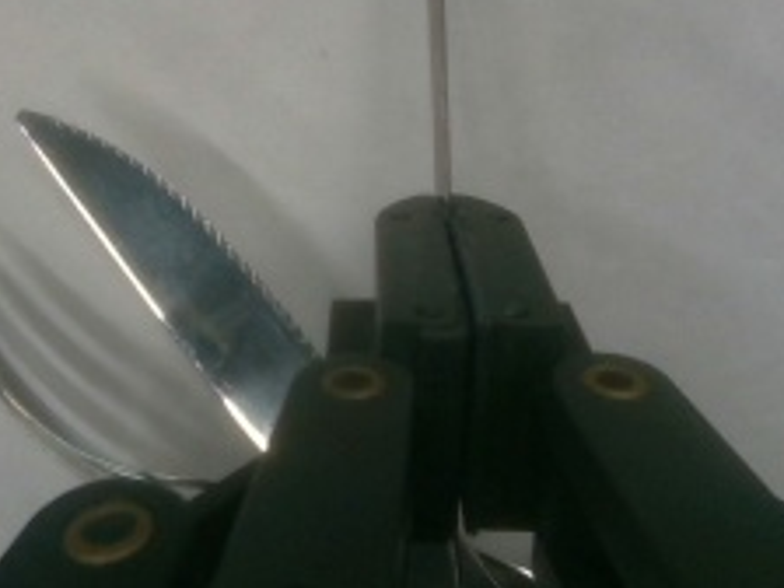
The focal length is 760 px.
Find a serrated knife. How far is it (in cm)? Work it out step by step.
Position in the image: (236, 334)
Edges: (133, 286), (208, 228)
Apparent size = sqrt((208 - 133)**2 + (286 - 228)**2) = 95 px
Real size ~ 1.4 cm
Distance = focal length * real size / apparent size = 760 * 1.4 / 95 = 11.2 cm
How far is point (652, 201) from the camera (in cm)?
12.5
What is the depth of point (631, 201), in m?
0.126
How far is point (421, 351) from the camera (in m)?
0.076
